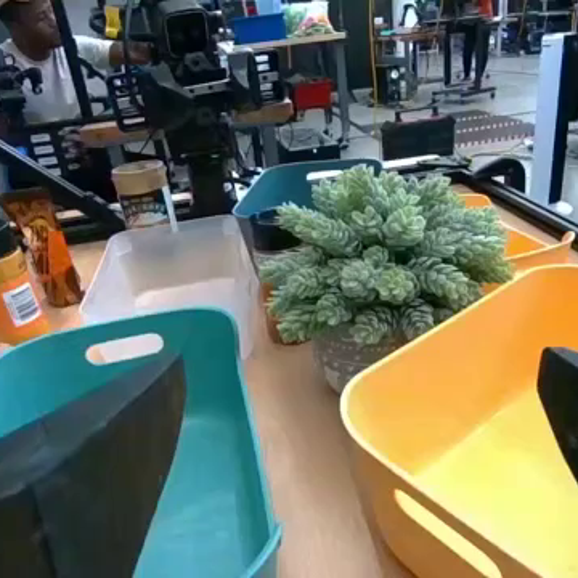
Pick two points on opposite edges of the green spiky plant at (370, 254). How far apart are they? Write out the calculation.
True size: about 15.3 cm
Edges: (260, 272), (504, 233)
Apparent size = sqrt((504 - 260)^2 + (272 - 233)^2) = 247 px
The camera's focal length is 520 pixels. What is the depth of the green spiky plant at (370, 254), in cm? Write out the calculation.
Distance from the camera = focal length * true size / apparent size = 520 * 15.3 / 247 = 32.2 cm
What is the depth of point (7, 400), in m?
0.29
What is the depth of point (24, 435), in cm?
7.0
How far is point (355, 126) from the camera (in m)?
4.71
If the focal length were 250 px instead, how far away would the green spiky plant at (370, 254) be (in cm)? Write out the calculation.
Distance from the camera = focal length * true size / apparent size = 250 * 15.3 / 247 = 15.5 cm
